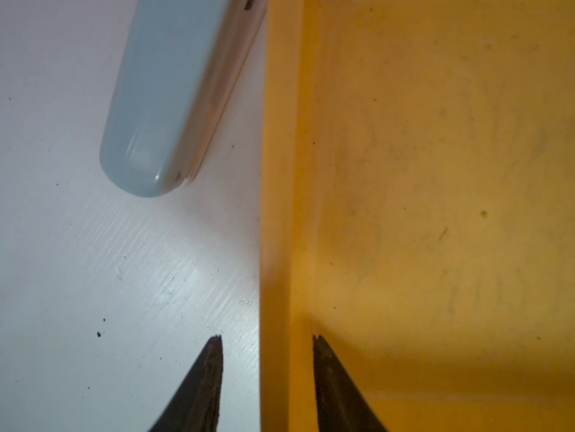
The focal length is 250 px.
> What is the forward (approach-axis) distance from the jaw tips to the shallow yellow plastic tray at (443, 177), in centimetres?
around 5.8 centimetres
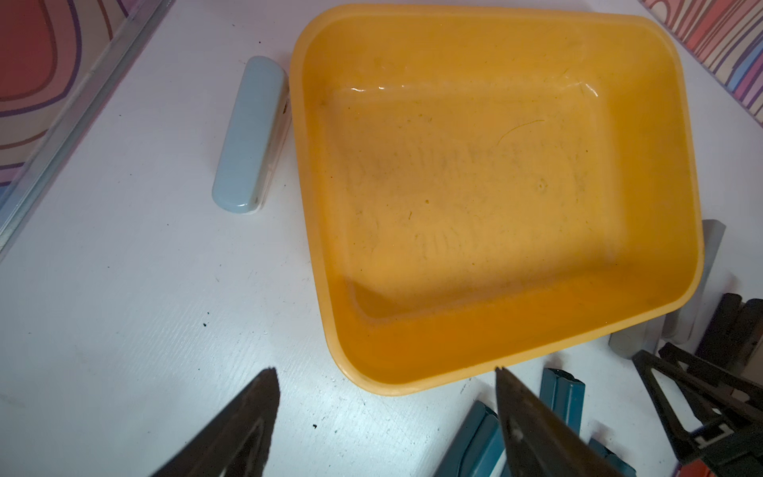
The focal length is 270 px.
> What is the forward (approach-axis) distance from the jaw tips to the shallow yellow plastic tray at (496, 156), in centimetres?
around 22.0 centimetres
